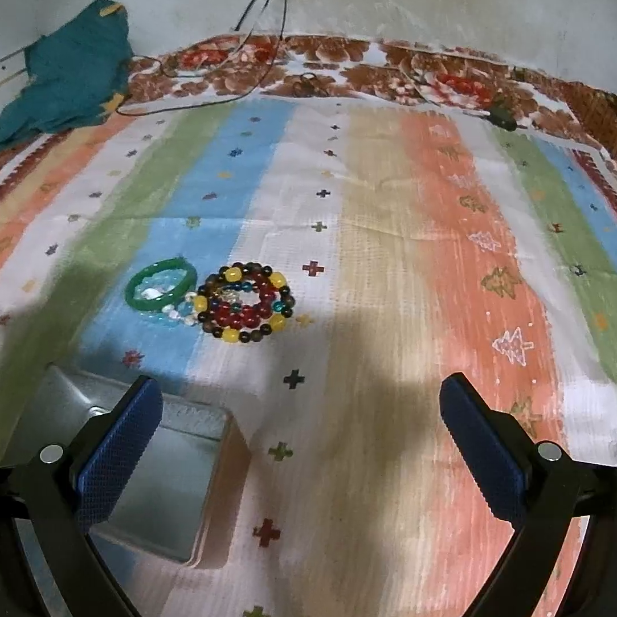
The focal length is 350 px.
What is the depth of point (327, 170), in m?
0.44
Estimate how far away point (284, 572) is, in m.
0.16
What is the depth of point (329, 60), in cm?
74.8
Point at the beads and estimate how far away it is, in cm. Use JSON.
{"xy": [247, 310], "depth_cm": 29.3}
